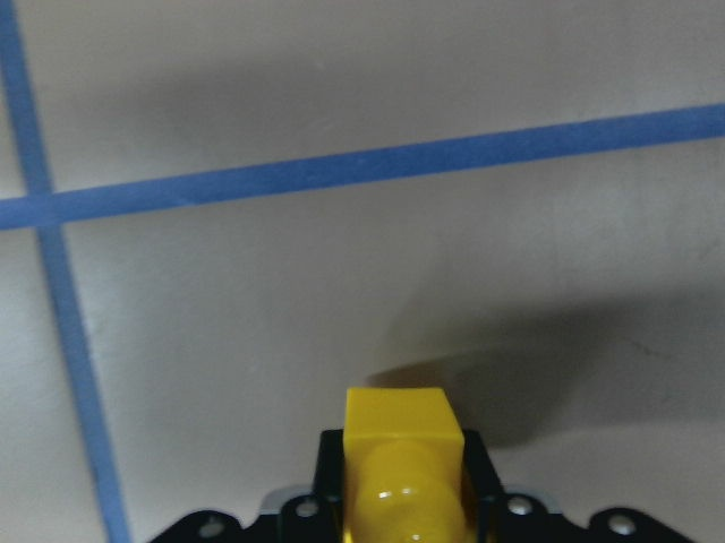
Can you tell how far the point at column 116, row 333 is from the camera? (in centimeters) 18.9 centimetres
What distance separates the point at column 606, row 484 from the camera? (in centimeters) 18.6 centimetres
Range to the point at column 596, row 313? (in centimeters) 17.8 centimetres
What's the distance between the point at column 606, row 484 and the point at column 102, row 78? (in centimeters) 22.5 centimetres
How far apart are the point at column 596, row 313 and the point at column 656, row 164 in real space, point to point? (in centimeters) 5.2 centimetres
What's the 3D distance the point at column 555, row 105 to the point at column 692, row 125? (in centimeters) 4.4 centimetres
Tell me how far into the scene the point at column 692, row 125 sits, measured from the camera. (in centimeters) 16.7 centimetres
